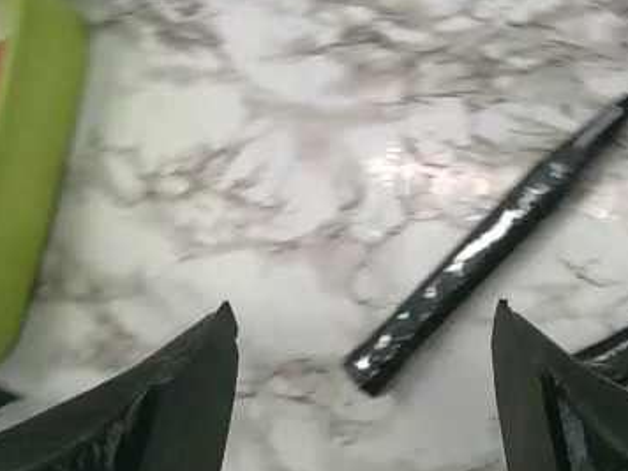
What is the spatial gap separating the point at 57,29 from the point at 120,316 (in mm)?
216

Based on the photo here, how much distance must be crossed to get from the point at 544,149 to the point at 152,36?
0.314 metres

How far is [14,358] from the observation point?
590 millimetres

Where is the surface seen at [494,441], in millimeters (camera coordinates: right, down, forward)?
(96, 110, 359)

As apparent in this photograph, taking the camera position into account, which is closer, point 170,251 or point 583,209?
point 583,209

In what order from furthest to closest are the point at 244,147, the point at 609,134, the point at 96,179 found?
the point at 96,179 > the point at 244,147 > the point at 609,134

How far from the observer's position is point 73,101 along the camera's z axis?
560 millimetres

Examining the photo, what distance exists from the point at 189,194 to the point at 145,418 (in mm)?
408

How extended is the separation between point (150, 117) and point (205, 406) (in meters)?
0.428

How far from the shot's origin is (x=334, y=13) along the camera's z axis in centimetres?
44.1

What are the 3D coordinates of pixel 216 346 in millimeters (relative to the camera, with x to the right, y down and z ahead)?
(-18, 21, 133)

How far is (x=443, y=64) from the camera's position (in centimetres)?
39.5

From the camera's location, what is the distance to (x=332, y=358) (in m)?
0.420

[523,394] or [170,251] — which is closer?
[523,394]

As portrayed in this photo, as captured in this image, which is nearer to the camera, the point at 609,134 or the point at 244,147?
the point at 609,134

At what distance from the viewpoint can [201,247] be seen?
486mm

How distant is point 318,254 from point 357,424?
4.12 inches

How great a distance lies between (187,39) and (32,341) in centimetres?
27.1

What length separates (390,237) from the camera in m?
0.405

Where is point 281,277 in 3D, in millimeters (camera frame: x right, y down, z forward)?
(-20, 27, 447)

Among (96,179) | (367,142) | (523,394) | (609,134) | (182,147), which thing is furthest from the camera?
(96,179)

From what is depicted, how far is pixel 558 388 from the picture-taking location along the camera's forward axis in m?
0.096

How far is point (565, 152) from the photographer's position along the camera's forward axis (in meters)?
0.330
